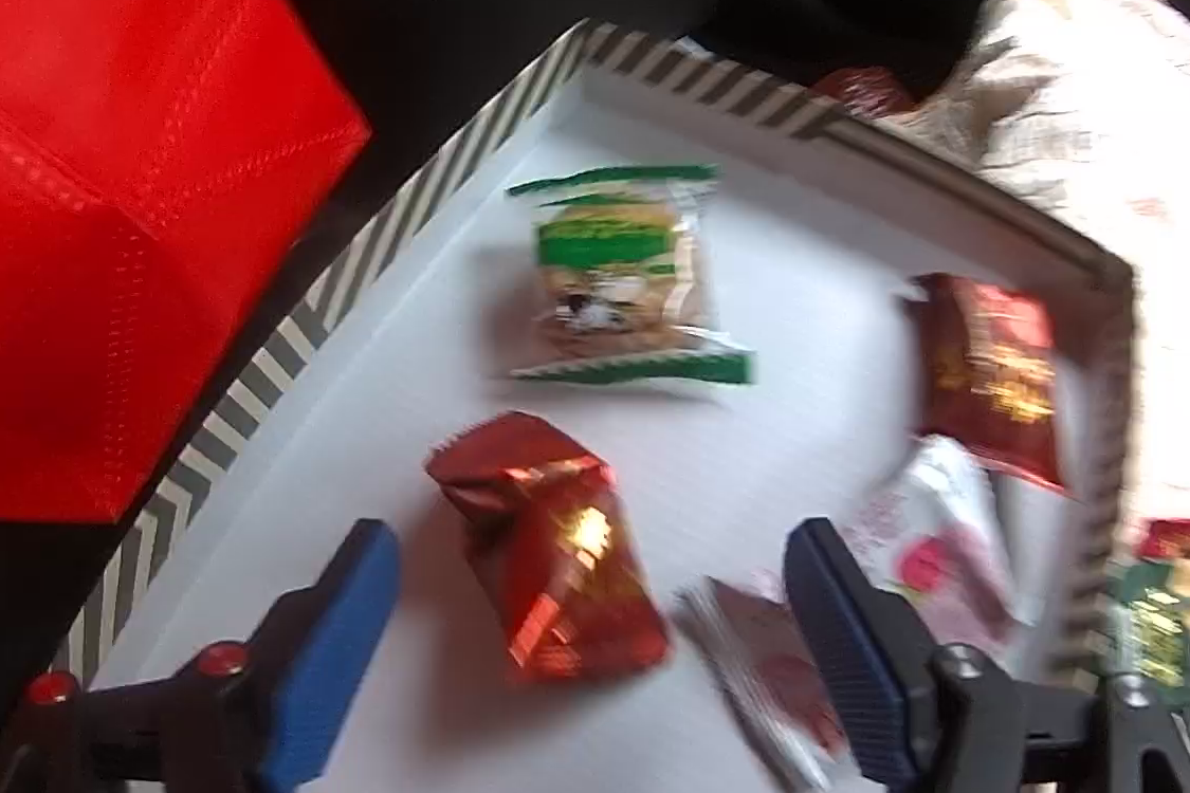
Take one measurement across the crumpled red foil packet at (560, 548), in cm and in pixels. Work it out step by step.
Real size ≈ 3.6 cm
Edges: (480, 584), (626, 520)
Size in the image = √((626 - 480)² + (584 - 520)²) = 159 px
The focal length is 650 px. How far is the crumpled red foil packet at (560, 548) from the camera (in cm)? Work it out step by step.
Distance from the camera = focal length · real size / size in the image = 650 · 3.6 / 159 = 14.7 cm
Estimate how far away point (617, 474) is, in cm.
17.4
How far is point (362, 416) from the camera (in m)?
0.184
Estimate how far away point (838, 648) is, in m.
0.084
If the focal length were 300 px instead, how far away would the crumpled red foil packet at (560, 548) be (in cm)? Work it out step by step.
Distance from the camera = focal length · real size / size in the image = 300 · 3.6 / 159 = 6.8 cm
